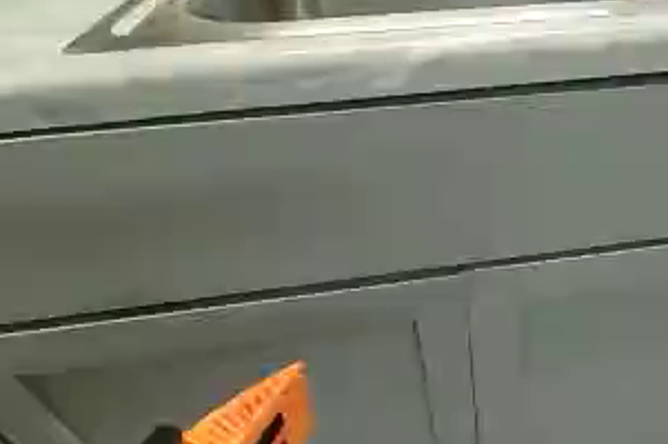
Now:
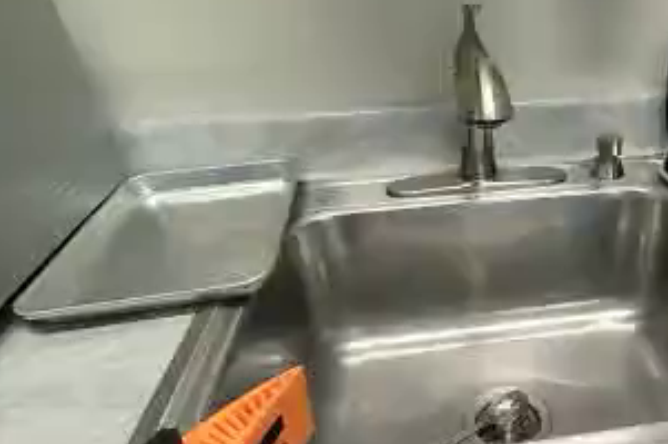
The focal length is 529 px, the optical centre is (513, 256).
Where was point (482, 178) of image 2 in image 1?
out of view
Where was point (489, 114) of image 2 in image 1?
out of view
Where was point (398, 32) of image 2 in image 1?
out of view
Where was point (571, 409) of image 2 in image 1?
hidden
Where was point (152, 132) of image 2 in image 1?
out of view
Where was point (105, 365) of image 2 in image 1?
out of view
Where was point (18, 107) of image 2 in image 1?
out of view
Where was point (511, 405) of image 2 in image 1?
hidden
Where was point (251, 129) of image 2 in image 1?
out of view
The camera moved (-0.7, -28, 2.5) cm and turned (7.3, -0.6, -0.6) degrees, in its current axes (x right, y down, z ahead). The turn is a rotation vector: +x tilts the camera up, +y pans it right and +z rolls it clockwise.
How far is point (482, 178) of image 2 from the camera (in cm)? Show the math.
Same point in image 1: out of view, so can't triangulate
Depth: about 75.1 cm
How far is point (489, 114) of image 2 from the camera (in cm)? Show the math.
Same point in image 1: out of view, so can't triangulate
Depth: about 50.2 cm
